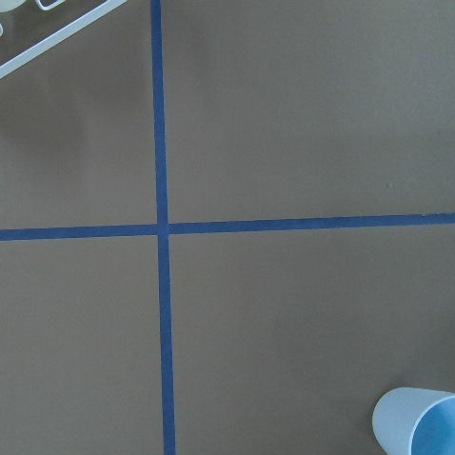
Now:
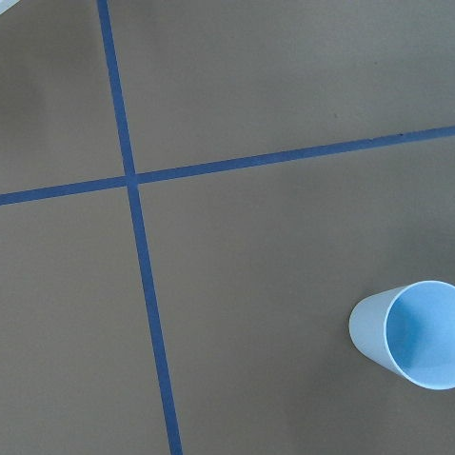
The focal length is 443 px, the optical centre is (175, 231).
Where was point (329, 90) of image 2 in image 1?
[384, 158]
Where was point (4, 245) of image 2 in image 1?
[27, 280]
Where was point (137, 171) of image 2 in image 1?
[170, 221]
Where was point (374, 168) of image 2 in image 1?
[423, 247]
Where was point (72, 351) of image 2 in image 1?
[80, 399]
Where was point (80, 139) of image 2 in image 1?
[117, 181]
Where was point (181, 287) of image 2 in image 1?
[199, 349]
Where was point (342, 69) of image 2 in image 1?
[401, 136]
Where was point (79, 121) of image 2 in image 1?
[118, 162]
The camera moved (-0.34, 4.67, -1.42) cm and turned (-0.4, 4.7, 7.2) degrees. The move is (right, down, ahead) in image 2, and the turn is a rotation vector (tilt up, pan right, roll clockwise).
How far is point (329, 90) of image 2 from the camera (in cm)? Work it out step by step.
Same point in image 1: (384, 158)
Lens distortion: small
With the camera's turn undone = (384, 158) rotated by (0.4, -4.7, -7.2) degrees = (331, 135)
Disparity in y = 135 - 90 = 45 px
Pixels from centre = 135 - 231 = -96 px
Depth = (focal length * move down - pixels from centre * move ahead) / disparity = (443 * 4.67 - (-96) * (-1.42)) / 45 = (2068.81 - 136.32) / 45 = 1932.49 / 45 = 42.9 cm
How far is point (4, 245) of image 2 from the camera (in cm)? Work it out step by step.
Same point in image 1: (27, 280)
Lens distortion: small
With the camera's turn undone = (27, 280) rotated by (0.4, -4.7, -7.2) degrees = (-7, 299)
Disparity in y = 299 - 245 = 54 px
Pixels from centre = 299 - 231 = 68 px
Depth = (focal length * move down - pixels from centre * move ahead) / disparity = (443 * 4.67 - 68 * (-1.42)) / 54 = (2068.81 - (-96.56)) / 54 = 2165.37 / 54 = 40.1 cm
